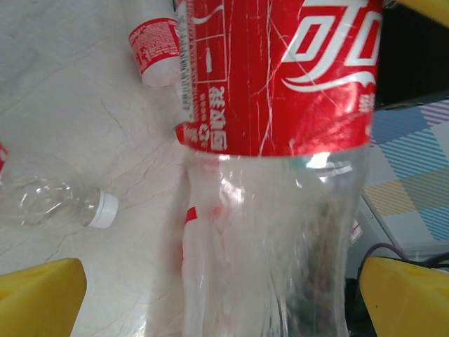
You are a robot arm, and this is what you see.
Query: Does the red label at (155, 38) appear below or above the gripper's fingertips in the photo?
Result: above
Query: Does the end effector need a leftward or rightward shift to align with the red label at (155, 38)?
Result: left
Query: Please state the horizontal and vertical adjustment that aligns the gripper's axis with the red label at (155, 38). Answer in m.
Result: 0.068 to the left, then 0.069 up
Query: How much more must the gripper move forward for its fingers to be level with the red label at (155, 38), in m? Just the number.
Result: 0.250
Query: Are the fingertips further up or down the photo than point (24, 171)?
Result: down
